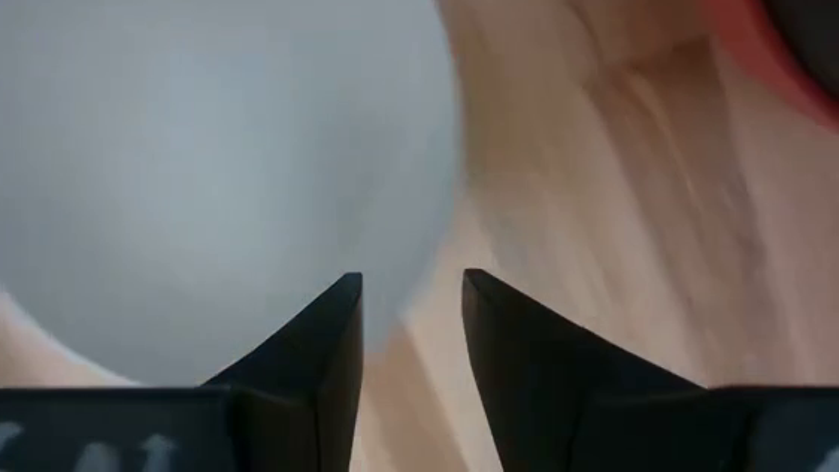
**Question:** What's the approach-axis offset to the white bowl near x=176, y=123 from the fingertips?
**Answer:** roughly 9.8cm

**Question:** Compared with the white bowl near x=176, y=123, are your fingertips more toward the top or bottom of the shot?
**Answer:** bottom

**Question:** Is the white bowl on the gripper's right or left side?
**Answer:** left

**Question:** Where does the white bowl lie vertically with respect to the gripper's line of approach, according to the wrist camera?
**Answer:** 2.1cm up

